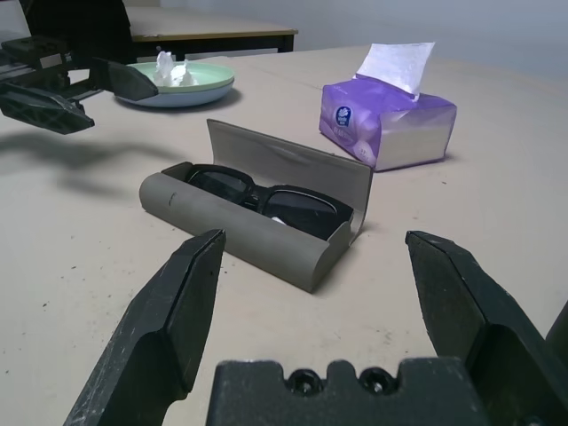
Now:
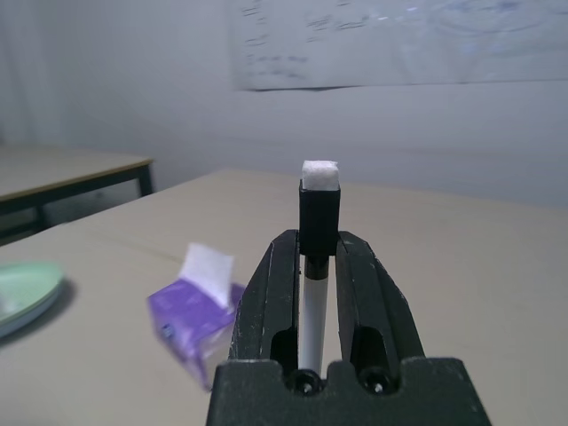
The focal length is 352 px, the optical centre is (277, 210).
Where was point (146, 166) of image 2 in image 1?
[292, 36]
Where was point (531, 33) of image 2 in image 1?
out of view
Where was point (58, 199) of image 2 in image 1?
[210, 51]
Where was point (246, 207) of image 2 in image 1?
hidden
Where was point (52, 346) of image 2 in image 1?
[228, 120]
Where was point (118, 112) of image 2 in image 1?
out of view
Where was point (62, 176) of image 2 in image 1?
[216, 30]
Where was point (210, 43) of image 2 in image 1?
out of view
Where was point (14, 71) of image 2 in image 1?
out of view
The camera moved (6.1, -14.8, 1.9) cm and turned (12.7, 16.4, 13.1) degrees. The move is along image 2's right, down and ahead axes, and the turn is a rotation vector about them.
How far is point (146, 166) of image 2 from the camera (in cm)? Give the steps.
In image 1: (292, 36)
Lens distortion: small
With the camera's turn undone = (292, 36) rotated by (-12.7, -16.4, -13.1) degrees = (163, 132)
Parallax in y = 132 − 166 = -34 px
Pixels from centre = 132 − 210 = -78 px
Depth = (focal length × move down − pixels from centre × move ahead) / parallax = (352 × (-14.8) − (-78) × 1.9) / (-34) = (-5209.6 − (-148.2)) / (-34) = -5061.4 / (-34) = 148.9 cm
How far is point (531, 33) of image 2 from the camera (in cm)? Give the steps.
In image 1: out of view, so can't triangulate
Depth ≈ 100.9 cm
